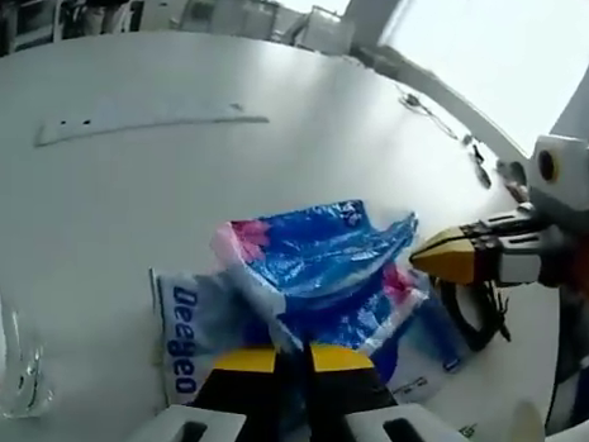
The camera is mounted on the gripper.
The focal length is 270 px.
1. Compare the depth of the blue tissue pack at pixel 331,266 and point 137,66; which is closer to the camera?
the blue tissue pack at pixel 331,266
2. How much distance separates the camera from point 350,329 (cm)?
14.0 centimeters
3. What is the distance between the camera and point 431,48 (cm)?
180.2 centimeters
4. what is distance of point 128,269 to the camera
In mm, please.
146 millimeters
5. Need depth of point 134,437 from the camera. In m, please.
0.043 meters
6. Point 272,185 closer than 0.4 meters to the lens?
yes
